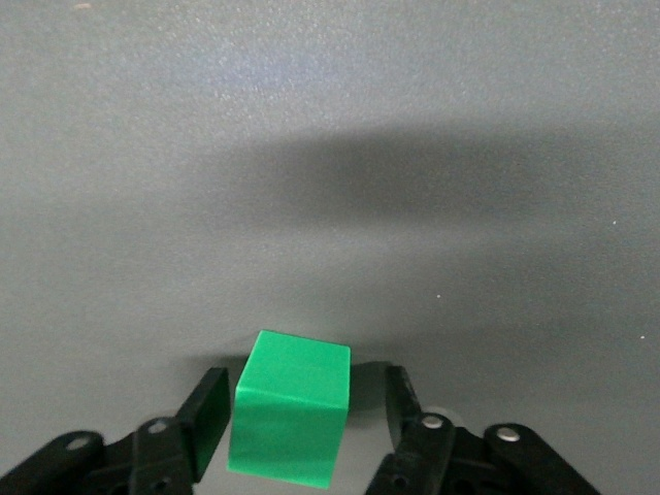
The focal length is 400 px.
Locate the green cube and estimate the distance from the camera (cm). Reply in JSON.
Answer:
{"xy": [290, 422], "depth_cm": 12.0}

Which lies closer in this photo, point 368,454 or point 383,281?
point 383,281

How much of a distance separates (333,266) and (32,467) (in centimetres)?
9.6

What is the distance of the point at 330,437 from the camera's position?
12.1 cm

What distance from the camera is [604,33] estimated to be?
113mm

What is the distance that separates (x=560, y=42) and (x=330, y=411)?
0.126m

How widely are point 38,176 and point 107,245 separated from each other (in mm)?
31

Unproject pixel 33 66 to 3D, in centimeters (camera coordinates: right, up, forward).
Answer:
(-9.3, 5.8, 12.3)

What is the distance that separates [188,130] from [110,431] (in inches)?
5.11

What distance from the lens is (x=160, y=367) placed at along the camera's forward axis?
0.155m

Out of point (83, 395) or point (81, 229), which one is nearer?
point (81, 229)

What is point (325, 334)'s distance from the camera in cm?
14.7

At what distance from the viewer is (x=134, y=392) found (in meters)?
0.159

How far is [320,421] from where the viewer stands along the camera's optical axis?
11.9 cm

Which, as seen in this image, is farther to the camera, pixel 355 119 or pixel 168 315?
pixel 168 315

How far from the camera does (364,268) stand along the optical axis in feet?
0.452

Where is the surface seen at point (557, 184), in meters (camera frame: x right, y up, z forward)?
(0.071, 0.022, 0.126)

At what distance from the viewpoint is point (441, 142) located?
4.88 inches
